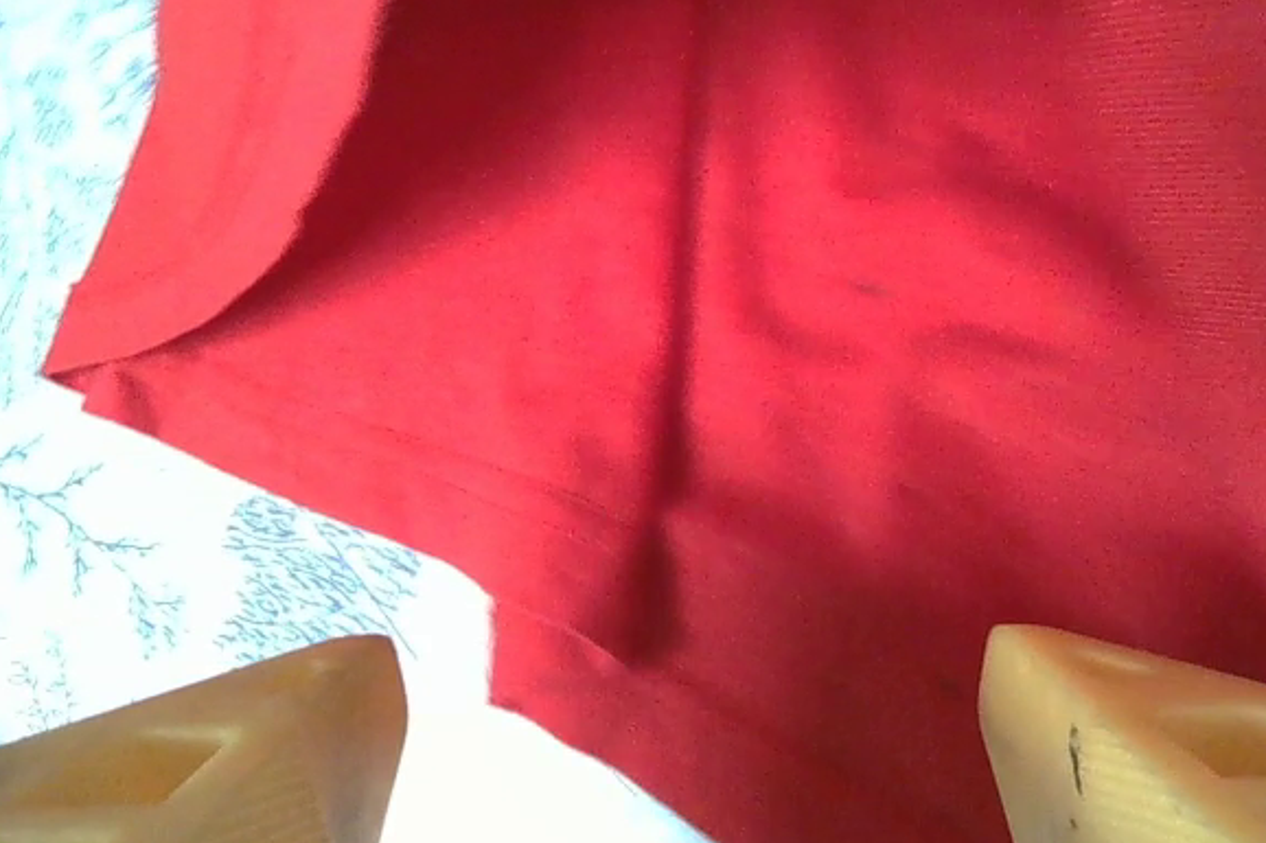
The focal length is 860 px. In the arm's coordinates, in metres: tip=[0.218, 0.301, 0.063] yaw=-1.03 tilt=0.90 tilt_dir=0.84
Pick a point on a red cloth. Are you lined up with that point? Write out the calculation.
Red cloth: pixel (800, 246)
Going straight down, the gripper lands at: (798, 682)
Gap right in the image ≈ 0.007 m
Gap up in the image ≈ 0.075 m
Image right, in the arm's axes = (cos(yaw), sin(yaw)) = (cos(-1.03), sin(-1.03)) = (0.515, -0.857)
Image up, in the arm's axes = (-sin(yaw), cos(yaw)) = (0.857, 0.515)
Move = gap right · image right + gap up · image up = 0.007 · (0.515, -0.857) + 0.075 · (0.857, 0.515) = (0.068, 0.033) m
Target = tip + move = (0.218, 0.301) + (0.068, 0.033) = (0.286, 0.334) m
Distance to move = √(0.068² + 0.033²) = 0.076 m
Lined up (within 0.02 m)? 0.076 ≥ 0.02, so no
